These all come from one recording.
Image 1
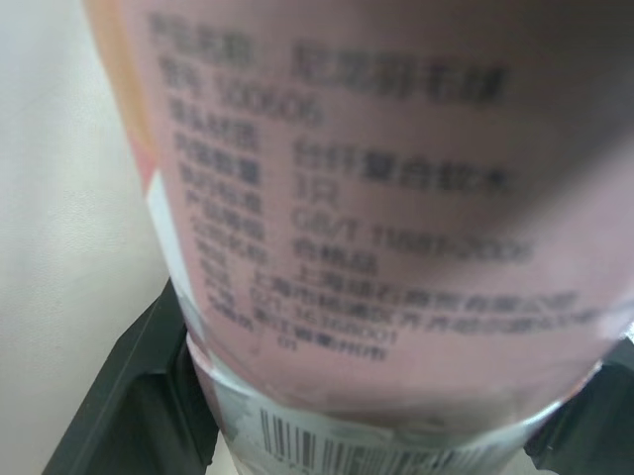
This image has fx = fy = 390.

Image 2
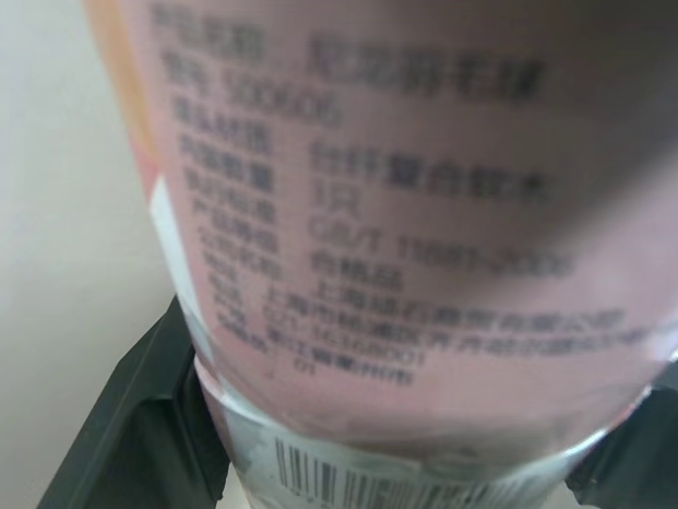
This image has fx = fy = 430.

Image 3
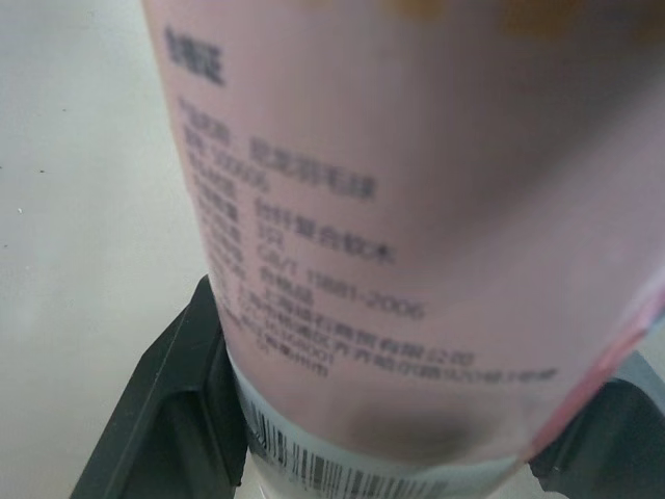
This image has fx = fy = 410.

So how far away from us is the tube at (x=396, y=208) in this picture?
4.3 centimetres
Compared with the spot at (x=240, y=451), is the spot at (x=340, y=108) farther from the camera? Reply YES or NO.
NO
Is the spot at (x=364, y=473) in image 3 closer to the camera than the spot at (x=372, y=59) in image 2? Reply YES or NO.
NO
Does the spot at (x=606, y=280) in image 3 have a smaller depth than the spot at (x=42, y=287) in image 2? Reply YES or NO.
YES
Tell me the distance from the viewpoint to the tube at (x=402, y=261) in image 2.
4.4 centimetres
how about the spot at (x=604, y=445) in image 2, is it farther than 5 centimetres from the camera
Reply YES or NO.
YES
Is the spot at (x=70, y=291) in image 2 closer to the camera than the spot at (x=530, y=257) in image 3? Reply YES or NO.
NO
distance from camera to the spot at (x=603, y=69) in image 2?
3.4 centimetres
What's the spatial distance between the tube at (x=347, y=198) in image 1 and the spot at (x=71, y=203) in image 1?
10.2 centimetres
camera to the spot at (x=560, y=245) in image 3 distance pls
4.4 centimetres
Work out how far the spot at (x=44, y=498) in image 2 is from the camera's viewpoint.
5.1 centimetres
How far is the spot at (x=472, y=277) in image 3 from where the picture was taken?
4.6 centimetres
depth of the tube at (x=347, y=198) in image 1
4.1 centimetres
